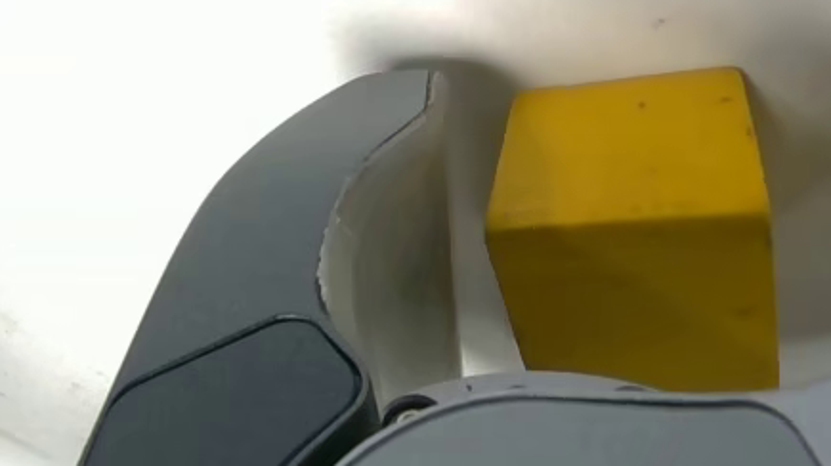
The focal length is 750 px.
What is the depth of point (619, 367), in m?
0.121
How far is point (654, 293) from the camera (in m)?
0.112
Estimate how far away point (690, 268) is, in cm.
10.9
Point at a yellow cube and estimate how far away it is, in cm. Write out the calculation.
Pixel: (635, 222)
Opposite edges: (487, 240), (770, 227)
Size in pixels = √((770 - 487)² + (240 - 227)²) = 283 px
Real size ≈ 4.0 cm
Distance from the camera = focal length · real size / size in pixels = 750 · 4.0 / 283 = 10.6 cm
